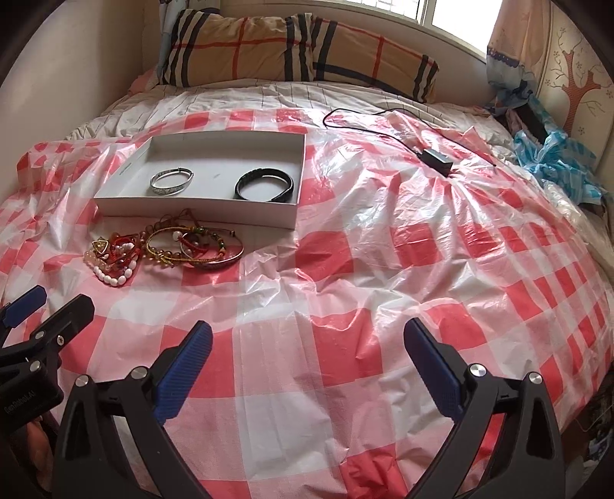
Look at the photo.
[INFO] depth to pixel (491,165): 18.0 inches
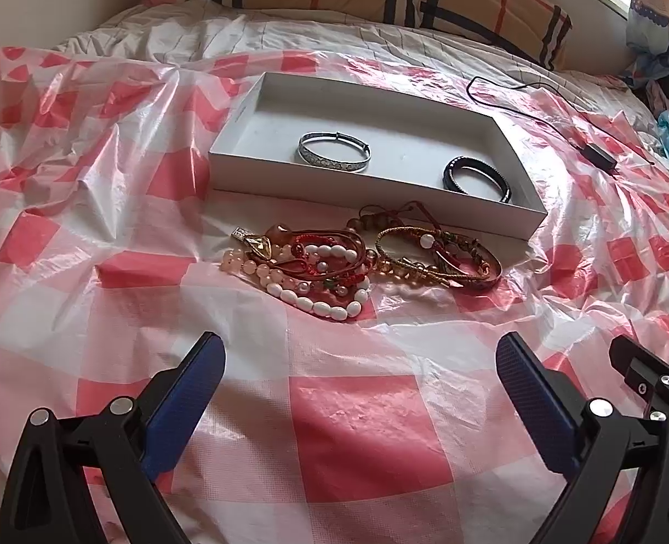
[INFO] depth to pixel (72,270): 6.3 inches
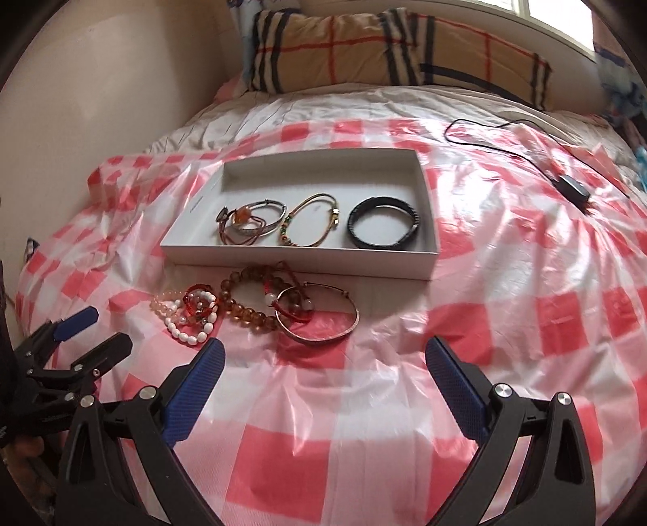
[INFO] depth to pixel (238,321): 7.9 inches
